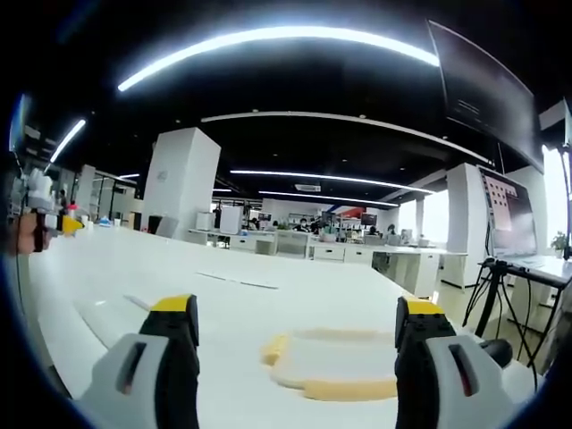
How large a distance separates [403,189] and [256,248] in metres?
4.600

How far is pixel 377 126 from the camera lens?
2687 millimetres

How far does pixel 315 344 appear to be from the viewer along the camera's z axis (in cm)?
25.4

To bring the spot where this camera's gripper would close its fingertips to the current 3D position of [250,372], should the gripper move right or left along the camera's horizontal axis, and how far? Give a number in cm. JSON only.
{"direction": "left", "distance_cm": 6.8}

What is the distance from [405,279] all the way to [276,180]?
4.060 meters

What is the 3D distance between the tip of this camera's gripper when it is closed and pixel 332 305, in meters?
0.364

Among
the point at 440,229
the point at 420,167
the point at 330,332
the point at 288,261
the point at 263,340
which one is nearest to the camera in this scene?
the point at 263,340

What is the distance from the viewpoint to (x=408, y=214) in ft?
16.449

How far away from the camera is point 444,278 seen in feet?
9.926

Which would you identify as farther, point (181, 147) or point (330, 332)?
point (181, 147)

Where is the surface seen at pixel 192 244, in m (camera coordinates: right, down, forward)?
(-0.725, 0.184, 1.171)

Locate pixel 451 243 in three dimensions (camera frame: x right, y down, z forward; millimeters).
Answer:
(3481, 569, 3121)

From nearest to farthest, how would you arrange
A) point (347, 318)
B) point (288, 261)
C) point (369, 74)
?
point (347, 318), point (288, 261), point (369, 74)

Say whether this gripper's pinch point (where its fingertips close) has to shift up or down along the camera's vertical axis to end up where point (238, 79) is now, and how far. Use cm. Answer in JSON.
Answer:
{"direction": "up", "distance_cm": 191.3}

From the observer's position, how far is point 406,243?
4.957 meters

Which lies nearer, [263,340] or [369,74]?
[263,340]

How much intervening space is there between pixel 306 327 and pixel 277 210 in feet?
16.276

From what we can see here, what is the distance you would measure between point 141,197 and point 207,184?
1.566 metres

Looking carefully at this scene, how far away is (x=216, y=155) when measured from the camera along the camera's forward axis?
146.71 inches

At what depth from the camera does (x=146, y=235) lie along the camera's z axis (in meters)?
1.180

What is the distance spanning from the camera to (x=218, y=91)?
2.140m

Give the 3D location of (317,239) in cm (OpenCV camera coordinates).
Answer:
(38.0, 36.7, 327.9)

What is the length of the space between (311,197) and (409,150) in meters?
2.945

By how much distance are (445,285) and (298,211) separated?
165.56 inches

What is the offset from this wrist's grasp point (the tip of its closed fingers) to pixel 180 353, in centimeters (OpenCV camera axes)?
(-5.9, 0.0, -7.7)

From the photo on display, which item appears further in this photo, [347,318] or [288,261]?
[288,261]

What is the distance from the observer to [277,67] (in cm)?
174.3
